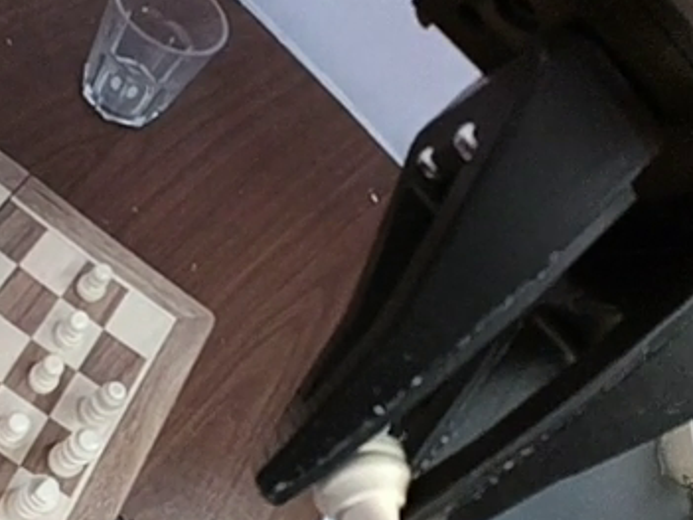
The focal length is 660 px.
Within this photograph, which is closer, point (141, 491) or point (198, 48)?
point (141, 491)

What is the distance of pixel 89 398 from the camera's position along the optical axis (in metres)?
0.311

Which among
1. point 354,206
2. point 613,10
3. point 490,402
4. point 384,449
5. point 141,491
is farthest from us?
point 354,206

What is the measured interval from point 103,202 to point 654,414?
38.9cm

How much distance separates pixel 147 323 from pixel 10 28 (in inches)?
9.91

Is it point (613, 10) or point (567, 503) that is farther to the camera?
point (567, 503)

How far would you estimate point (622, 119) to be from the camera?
80 mm

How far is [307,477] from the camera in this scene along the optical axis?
94 millimetres

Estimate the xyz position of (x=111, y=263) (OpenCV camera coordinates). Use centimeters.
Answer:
(-13.6, 0.2, 36.9)

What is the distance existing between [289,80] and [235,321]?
0.859ft

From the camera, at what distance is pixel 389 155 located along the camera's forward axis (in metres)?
0.682

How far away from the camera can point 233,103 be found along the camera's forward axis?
536 mm

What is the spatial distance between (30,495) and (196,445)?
127 mm

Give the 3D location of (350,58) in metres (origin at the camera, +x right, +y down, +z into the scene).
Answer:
(0.004, -0.207, 0.663)

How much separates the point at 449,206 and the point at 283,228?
0.423 m

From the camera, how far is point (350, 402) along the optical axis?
0.091 m

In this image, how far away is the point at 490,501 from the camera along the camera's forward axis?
95 millimetres

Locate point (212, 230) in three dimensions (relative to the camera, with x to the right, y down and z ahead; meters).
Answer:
(-0.094, -0.021, 0.461)

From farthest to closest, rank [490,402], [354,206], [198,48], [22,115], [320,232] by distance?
[354,206] > [320,232] > [198,48] > [22,115] > [490,402]

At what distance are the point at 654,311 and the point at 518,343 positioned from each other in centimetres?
4.2

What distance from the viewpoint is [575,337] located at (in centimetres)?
12.2

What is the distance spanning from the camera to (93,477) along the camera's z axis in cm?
30.6

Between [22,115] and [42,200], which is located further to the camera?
[22,115]
